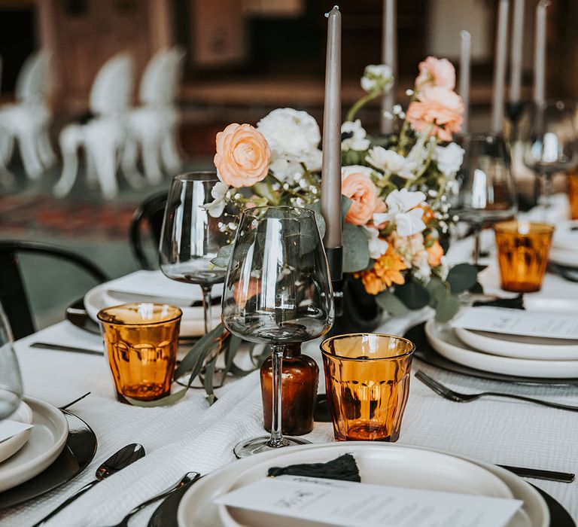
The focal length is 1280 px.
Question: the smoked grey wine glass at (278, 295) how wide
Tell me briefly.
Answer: Best guess: 0.10 metres.

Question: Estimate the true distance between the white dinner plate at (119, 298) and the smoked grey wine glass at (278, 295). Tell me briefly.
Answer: It comes to 0.60 metres.

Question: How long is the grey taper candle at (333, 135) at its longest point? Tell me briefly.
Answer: I'd guess 0.24 metres.

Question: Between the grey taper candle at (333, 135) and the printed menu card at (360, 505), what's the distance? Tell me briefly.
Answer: 0.42 metres or so.

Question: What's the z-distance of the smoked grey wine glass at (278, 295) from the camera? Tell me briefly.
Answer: 1.14 metres, roughly.

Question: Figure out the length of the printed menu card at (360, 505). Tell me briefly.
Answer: Best guess, 0.23 metres.

